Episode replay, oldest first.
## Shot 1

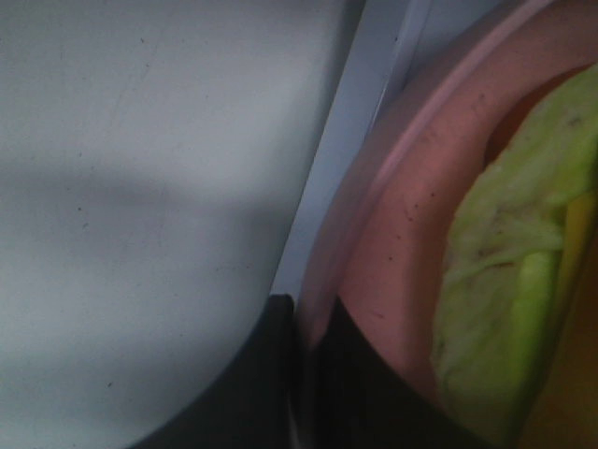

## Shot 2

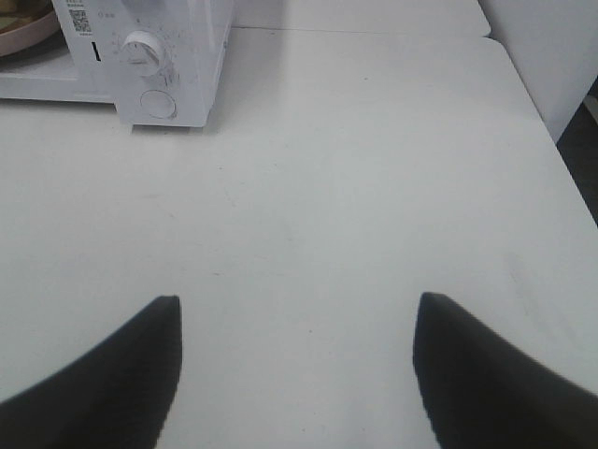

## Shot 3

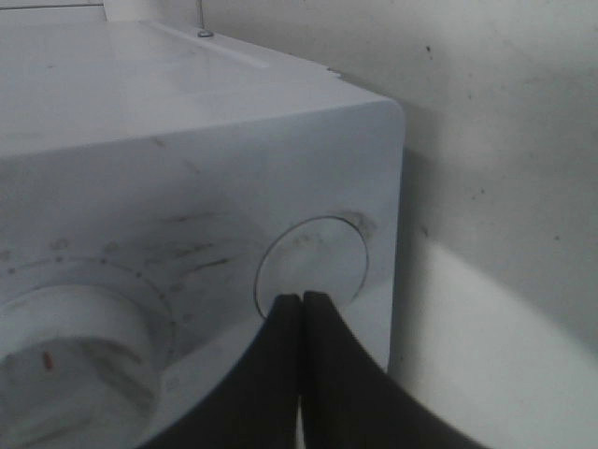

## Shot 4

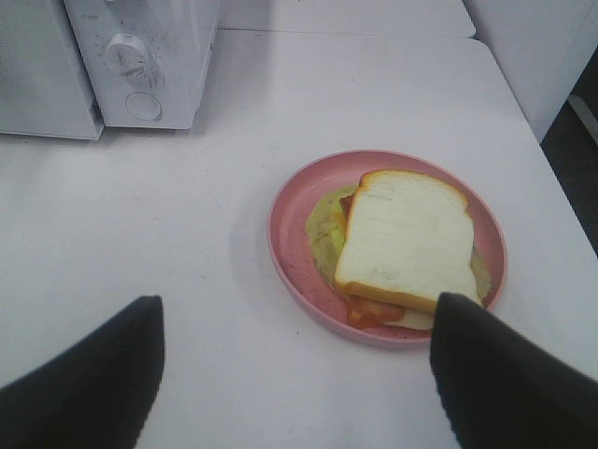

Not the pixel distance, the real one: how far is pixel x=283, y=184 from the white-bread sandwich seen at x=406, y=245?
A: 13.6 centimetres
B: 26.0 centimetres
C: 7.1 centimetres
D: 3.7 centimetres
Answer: A
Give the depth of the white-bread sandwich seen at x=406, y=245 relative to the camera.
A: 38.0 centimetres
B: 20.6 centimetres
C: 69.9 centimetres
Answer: A
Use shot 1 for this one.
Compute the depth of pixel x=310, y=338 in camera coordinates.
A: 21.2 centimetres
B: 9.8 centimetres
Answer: B
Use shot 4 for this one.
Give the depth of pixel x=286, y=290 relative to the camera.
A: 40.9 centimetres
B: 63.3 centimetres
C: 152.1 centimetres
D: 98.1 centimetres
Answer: A
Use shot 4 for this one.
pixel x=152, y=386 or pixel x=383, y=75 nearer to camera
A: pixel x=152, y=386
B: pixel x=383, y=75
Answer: A
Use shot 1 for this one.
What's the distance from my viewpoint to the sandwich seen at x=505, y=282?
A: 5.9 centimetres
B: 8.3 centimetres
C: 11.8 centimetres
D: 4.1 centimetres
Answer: C
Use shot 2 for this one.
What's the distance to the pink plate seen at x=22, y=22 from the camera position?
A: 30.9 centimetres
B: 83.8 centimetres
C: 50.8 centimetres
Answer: C
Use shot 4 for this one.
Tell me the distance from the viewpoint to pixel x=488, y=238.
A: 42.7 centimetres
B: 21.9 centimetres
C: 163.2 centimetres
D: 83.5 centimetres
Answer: A
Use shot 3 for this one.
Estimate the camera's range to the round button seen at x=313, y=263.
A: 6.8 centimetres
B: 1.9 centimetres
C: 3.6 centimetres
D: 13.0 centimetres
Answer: D
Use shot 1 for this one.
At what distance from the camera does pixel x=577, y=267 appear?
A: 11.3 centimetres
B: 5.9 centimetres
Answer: A
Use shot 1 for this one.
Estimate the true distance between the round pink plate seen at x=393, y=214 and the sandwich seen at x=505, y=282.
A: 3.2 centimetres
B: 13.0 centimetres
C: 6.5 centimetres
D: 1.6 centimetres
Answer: A
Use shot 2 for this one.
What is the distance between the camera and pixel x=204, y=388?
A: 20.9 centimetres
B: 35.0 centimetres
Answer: B
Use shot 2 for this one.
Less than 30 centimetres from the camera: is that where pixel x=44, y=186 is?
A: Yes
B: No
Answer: B
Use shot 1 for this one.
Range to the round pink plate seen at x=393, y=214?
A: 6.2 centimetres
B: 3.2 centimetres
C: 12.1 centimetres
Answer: C
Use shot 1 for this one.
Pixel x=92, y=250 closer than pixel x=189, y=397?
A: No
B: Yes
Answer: B
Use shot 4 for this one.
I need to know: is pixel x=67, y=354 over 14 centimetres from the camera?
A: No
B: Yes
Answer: A
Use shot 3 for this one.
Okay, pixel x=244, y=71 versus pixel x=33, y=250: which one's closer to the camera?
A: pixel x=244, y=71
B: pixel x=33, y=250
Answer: B
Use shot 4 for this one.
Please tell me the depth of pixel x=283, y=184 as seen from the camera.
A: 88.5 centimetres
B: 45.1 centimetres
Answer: B
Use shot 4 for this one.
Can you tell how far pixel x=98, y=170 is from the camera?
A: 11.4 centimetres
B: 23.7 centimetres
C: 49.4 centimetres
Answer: C
